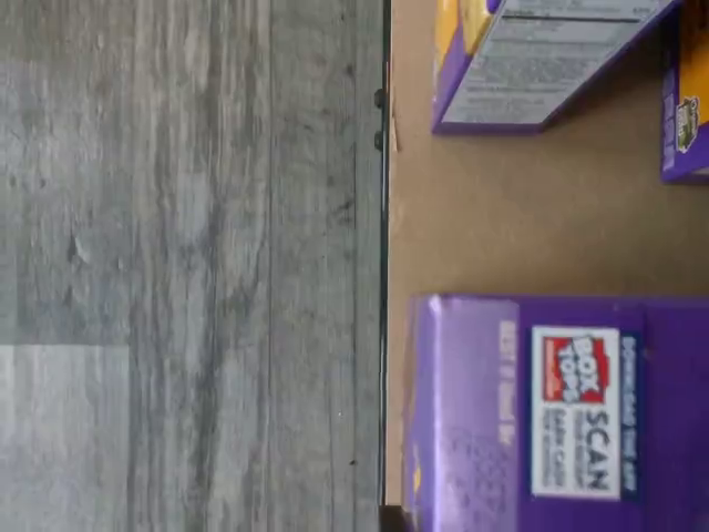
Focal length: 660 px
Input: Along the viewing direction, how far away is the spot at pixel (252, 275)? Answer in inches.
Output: 14.6 in
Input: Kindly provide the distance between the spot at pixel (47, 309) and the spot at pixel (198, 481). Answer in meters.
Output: 0.125 m
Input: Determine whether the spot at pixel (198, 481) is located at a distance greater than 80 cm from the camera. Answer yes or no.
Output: no
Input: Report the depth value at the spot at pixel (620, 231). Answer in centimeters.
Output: 30.0 cm
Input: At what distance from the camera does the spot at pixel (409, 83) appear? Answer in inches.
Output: 12.0 in
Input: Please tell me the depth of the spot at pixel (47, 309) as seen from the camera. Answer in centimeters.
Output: 36.7 cm
